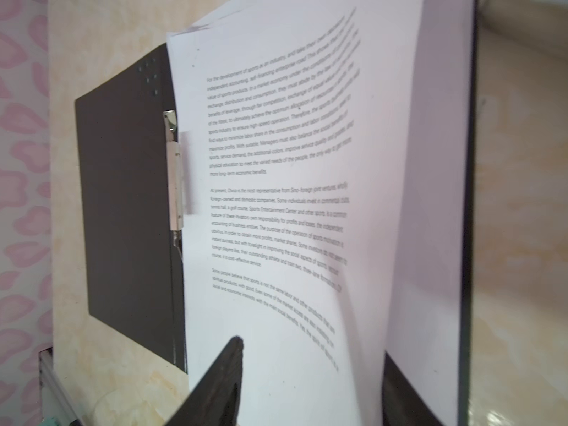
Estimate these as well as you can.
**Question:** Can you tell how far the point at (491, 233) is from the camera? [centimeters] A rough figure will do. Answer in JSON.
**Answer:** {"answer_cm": 10}

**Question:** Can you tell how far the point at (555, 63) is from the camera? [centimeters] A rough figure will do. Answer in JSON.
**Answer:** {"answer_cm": 9}

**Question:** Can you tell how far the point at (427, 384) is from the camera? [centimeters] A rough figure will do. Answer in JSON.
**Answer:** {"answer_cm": 12}

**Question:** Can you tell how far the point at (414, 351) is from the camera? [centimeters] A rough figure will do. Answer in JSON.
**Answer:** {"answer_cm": 12}

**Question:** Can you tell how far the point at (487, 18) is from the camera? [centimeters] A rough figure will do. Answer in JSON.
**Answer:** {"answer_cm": 10}

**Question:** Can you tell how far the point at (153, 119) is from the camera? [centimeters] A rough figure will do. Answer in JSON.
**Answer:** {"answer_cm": 26}

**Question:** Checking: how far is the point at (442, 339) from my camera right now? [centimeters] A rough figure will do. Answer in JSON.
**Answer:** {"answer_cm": 11}

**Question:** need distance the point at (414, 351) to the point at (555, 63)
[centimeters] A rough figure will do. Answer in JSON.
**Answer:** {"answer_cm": 14}

